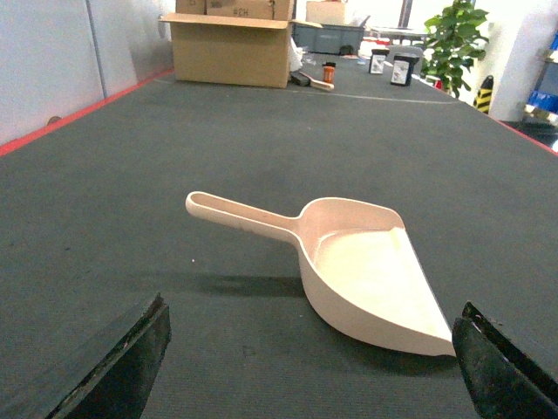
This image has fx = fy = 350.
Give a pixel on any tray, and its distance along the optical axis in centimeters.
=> column 365, row 271, 43.3cm
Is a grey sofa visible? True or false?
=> False.
